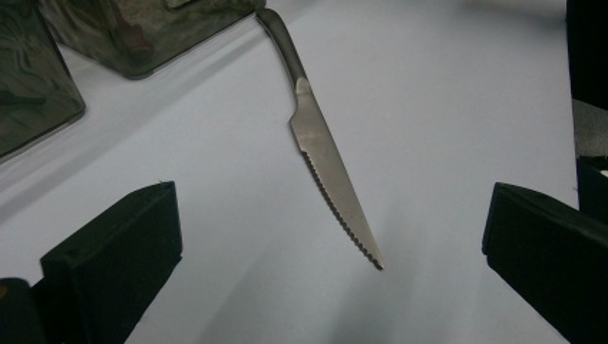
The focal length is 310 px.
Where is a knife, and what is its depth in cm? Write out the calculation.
Position in the image: (326, 154)
Endpoints: (299, 148), (330, 135)
Apparent size = √((330 − 299)² + (148 − 135)²) = 34 px
True size ≈ 2.0 cm
Depth = focal length × true size / apparent size = 310 × 2.0 / 34 = 18.2 cm
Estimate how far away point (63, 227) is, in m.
0.13
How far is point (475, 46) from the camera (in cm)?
28.1
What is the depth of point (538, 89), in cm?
24.7
